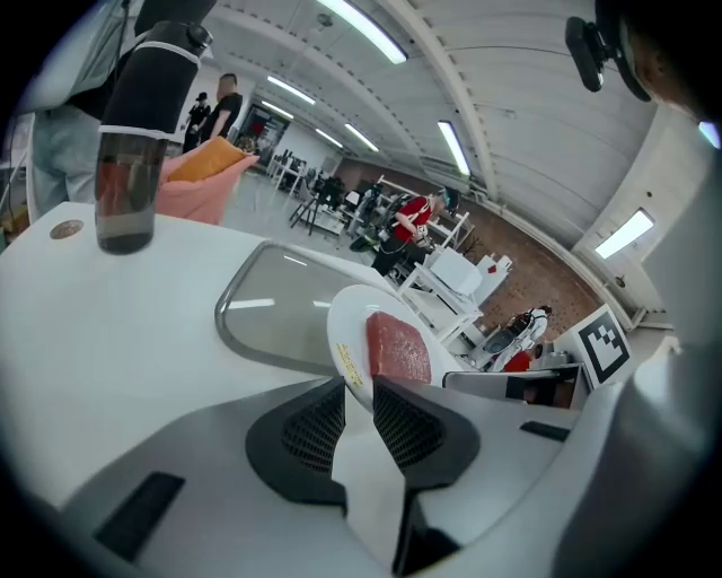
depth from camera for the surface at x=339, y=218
349.9 centimeters.
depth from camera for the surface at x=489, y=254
301.8 centimeters.
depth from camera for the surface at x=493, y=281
254.1 centimeters.
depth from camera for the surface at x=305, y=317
22.2 centimeters.
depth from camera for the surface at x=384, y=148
423.2 centimeters.
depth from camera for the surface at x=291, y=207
361.7 centimeters.
